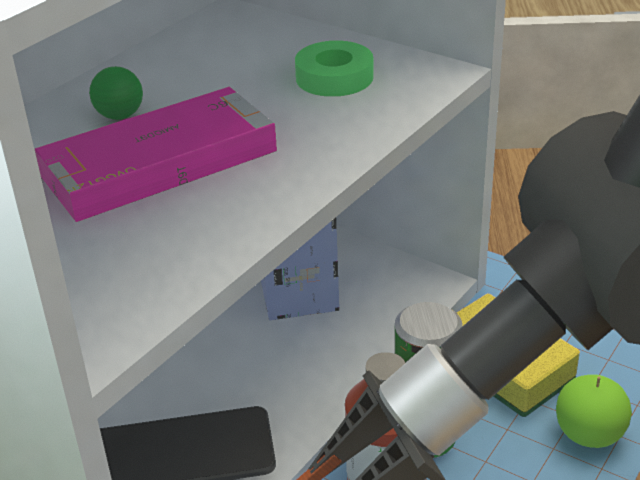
- point (393, 303) camera distance: 40.1 in
- the ball at pixel (116, 92) depth from viewpoint: 32.6 in
- sensor-to-box at pixel (154, 152) distance: 30.1 in
- far object the phone at pixel (192, 447) vs point (514, 82): point (514, 82)
